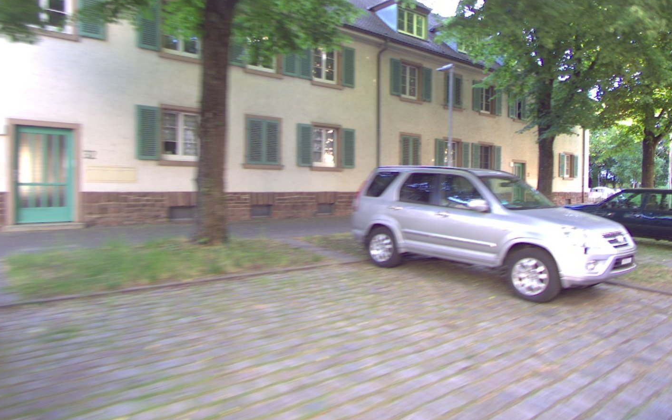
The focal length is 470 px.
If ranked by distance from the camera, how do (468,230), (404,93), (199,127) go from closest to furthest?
1. (468,230)
2. (199,127)
3. (404,93)

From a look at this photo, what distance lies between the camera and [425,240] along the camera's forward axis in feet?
23.4

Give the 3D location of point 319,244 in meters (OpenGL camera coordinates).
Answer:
(-0.31, -0.67, -9.43)

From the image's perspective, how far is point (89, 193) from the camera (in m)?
11.6

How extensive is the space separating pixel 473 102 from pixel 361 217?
15.1 meters

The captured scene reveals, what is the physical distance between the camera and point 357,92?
16890 millimetres

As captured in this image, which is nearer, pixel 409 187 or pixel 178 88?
pixel 409 187

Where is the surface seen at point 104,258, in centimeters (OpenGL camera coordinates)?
(-335, -67, -697)

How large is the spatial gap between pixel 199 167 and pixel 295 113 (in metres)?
7.38

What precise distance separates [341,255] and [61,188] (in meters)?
7.38

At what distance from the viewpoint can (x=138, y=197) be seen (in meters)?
12.3

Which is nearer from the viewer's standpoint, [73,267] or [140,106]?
[73,267]

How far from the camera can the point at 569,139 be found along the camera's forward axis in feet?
89.8

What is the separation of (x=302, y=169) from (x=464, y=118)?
915 centimetres

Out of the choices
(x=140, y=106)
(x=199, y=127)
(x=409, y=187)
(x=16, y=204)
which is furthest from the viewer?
(x=140, y=106)

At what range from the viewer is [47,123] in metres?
11.0

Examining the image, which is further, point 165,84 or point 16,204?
point 165,84

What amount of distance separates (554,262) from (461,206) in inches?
60.3

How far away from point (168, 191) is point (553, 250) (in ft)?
33.2

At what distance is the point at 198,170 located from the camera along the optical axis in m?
8.42

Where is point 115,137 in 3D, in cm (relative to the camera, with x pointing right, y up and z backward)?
(-553, 175, -1193)

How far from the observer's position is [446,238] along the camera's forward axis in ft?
22.4

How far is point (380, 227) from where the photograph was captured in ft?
25.9
